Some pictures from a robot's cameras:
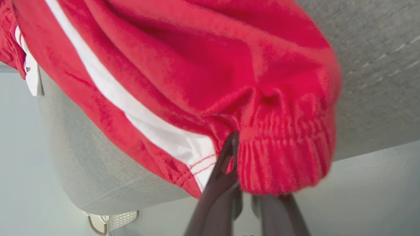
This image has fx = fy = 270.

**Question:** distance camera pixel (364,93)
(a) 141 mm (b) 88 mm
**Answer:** (b) 88 mm

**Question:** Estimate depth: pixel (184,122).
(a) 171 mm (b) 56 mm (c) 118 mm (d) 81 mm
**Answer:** (c) 118 mm

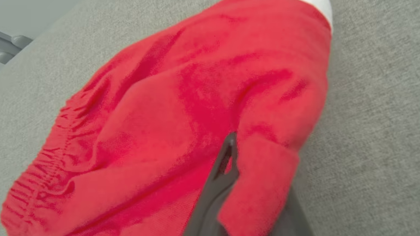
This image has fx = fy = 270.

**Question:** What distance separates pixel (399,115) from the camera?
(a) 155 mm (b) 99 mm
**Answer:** (b) 99 mm

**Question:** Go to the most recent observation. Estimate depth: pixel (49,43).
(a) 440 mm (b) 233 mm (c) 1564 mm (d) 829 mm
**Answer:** (b) 233 mm

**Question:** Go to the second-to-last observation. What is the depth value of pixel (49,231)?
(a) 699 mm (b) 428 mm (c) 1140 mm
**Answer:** (c) 1140 mm

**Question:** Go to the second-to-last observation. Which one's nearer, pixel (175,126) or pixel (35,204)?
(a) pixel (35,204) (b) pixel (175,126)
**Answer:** (b) pixel (175,126)

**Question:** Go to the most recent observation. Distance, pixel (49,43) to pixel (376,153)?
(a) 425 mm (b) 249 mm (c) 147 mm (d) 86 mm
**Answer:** (b) 249 mm

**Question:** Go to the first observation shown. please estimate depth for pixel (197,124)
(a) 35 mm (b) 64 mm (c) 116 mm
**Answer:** (c) 116 mm

